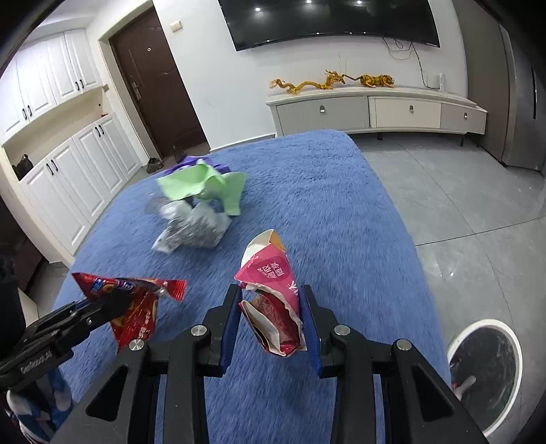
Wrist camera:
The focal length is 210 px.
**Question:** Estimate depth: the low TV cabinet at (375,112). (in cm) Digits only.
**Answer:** 105.3

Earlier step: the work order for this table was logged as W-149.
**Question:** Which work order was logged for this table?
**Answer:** The work order logged for this table was W-149.

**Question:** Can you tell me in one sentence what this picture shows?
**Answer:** Black robot grippers reach over a blue table, holding crumpled wrappers, with more crumpled bags lying farther along the table in a room with white cabinets and a wall-mounted screen.

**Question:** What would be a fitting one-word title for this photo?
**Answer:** Tidying

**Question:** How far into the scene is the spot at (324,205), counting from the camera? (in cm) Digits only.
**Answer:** 22.0

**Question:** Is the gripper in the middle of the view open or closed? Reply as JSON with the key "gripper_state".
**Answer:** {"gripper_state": "closed"}

